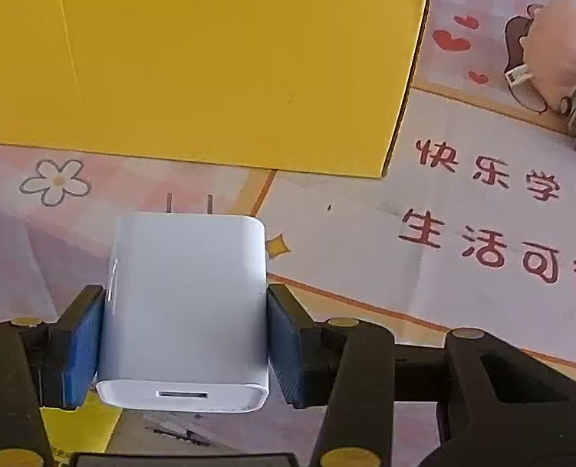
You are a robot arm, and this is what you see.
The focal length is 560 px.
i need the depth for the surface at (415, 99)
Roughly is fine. 38 centimeters
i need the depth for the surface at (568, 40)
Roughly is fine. 36 centimeters
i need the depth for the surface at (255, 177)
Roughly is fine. 32 centimeters
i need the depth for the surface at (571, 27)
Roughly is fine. 36 centimeters
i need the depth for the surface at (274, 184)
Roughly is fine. 32 centimeters
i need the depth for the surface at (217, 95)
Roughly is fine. 28 centimeters
